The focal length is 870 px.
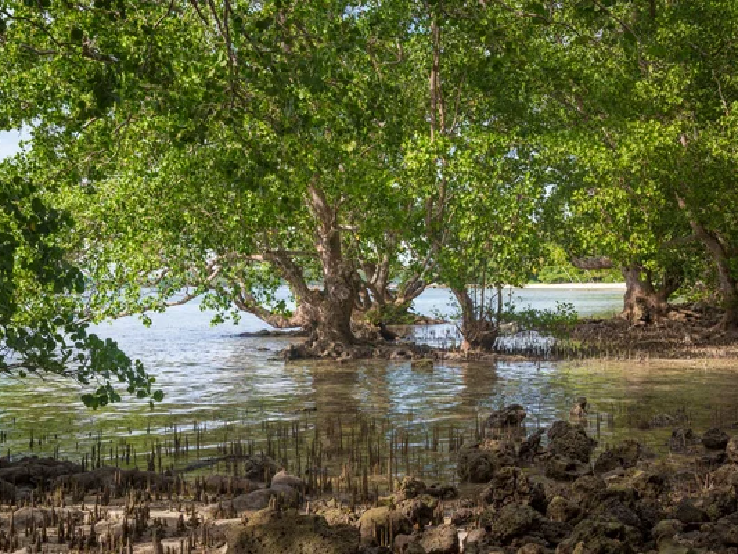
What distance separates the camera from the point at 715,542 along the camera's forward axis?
7.40 metres

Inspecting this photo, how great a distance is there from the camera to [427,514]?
8710 millimetres

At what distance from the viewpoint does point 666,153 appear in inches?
1038

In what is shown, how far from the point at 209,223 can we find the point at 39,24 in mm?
17393

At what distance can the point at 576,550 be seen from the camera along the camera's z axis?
694 cm

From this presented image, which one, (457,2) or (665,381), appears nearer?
(457,2)

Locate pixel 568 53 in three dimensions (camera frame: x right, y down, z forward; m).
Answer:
(6.70, -7.51, 29.22)

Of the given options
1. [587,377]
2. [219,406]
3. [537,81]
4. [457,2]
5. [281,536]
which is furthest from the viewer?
[537,81]

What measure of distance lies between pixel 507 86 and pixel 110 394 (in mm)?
22411

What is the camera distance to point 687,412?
16635 mm

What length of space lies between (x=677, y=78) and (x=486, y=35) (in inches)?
780

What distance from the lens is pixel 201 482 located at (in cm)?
1063

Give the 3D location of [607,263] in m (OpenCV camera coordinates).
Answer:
(10.51, -0.58, 38.36)

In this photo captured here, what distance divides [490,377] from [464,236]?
4.20m

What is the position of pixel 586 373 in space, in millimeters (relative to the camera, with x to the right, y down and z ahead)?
(5982, 2648, 23935)

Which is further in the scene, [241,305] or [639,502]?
[241,305]

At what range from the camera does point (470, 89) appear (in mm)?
26952

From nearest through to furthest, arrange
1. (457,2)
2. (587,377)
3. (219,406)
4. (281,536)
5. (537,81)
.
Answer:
(281,536)
(457,2)
(219,406)
(587,377)
(537,81)

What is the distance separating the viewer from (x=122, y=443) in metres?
14.3

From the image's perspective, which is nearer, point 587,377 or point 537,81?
point 587,377

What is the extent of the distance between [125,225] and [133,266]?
5.55 ft

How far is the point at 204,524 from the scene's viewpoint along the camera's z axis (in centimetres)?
828

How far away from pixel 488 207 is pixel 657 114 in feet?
25.2
